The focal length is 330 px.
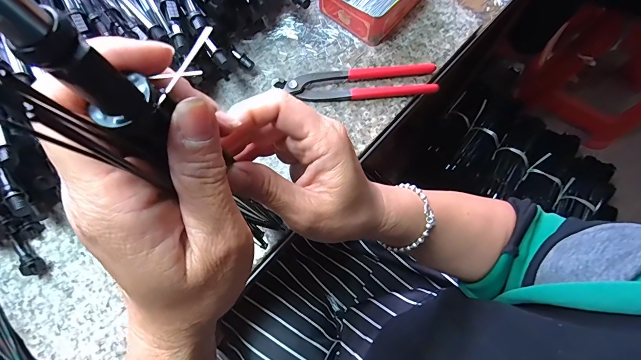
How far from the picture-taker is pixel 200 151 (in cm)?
11.3

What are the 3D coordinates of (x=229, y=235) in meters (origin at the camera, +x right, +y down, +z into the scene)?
(-0.034, 0.021, 0.122)

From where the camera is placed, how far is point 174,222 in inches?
4.56

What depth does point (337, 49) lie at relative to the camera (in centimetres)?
42.4

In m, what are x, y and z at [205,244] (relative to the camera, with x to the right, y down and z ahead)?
(-0.041, 0.023, 0.118)

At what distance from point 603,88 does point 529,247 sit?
4.713ft

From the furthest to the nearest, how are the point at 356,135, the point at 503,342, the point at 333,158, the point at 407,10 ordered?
1. the point at 407,10
2. the point at 356,135
3. the point at 503,342
4. the point at 333,158

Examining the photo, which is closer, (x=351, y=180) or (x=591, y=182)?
(x=351, y=180)

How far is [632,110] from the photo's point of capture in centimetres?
132.4

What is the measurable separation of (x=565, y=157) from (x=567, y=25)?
1.459ft

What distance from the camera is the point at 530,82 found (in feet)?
4.122

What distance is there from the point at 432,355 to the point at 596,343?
11.4cm

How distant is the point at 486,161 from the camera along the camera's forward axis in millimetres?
957

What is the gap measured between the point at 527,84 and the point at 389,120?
1.180m

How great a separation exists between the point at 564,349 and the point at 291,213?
184mm

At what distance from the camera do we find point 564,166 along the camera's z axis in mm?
997

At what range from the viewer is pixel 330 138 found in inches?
6.94

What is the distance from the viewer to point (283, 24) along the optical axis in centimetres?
43.7

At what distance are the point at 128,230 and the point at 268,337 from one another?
0.393 meters

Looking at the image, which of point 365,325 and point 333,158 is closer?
point 333,158

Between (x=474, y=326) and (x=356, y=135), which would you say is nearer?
(x=474, y=326)

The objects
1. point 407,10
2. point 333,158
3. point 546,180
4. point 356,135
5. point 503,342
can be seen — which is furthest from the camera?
point 546,180

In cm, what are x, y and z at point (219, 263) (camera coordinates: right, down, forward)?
(-3.8, 3.1, 12.1)
